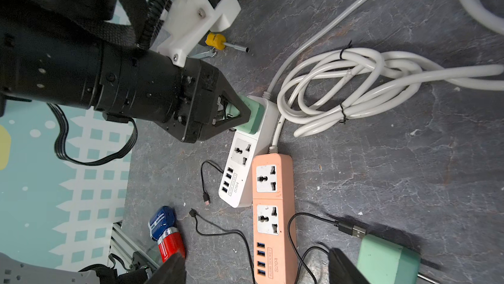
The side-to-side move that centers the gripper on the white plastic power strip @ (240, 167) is 2.3 centimeters left.
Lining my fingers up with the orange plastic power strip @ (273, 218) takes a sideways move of 2.4 centimeters right.
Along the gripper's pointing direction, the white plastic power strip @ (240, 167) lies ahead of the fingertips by 20.3 centimeters.
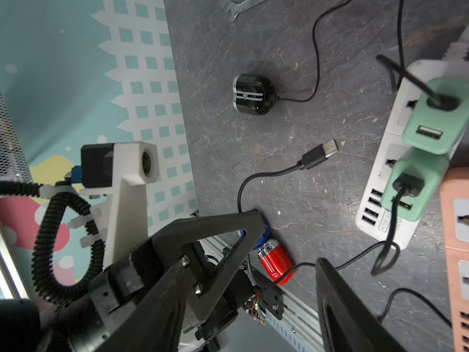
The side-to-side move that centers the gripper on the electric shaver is 0.3 centimeters right.
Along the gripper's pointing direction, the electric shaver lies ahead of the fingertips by 25.0 centimeters.
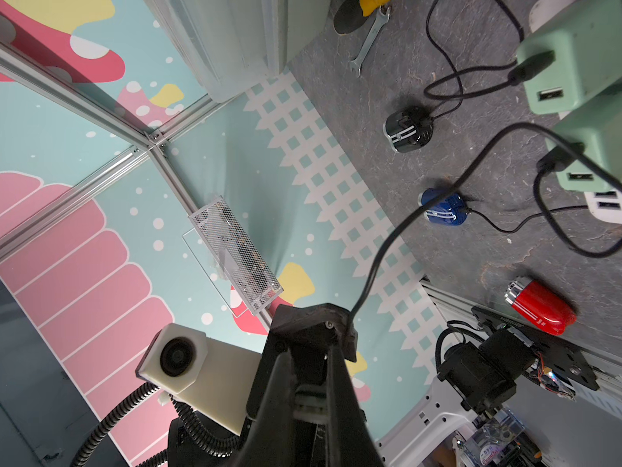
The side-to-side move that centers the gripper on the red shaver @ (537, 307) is 29.2 centimeters right.
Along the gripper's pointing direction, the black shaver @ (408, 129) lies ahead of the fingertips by 30.3 centimeters.
